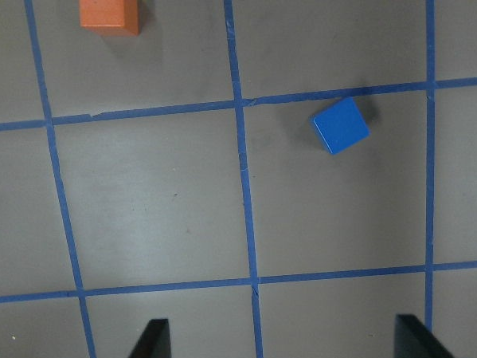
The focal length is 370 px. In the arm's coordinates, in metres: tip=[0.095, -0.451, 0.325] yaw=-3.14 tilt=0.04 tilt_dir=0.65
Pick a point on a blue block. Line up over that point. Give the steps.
Blue block: pixel (340, 125)
Going straight down, the gripper lands at: (269, 201)
Gap right in the image: about 0.081 m
Gap up in the image: about 0.095 m
Image right, in the arm's axes = (cos(yaw), sin(yaw)) = (cos(-3.14), sin(-3.14)) = (-1.000, -0.002)
Image up, in the arm's axes = (-sin(yaw), cos(yaw)) = (0.002, -1.000)
Move = gap right * image right + gap up * image up = 0.081 * (-1.000, -0.002) + 0.095 * (0.002, -1.000) = (-0.081, -0.095) m
Goal = tip + move = (0.095, -0.451) + (-0.081, -0.095) = (0.014, -0.546) m
Length of the move = sqrt((-0.081)^2 + (-0.095)^2) = 0.125 m
Already lined up (within 0.02 m)? 0.125 >= 0.02, so no
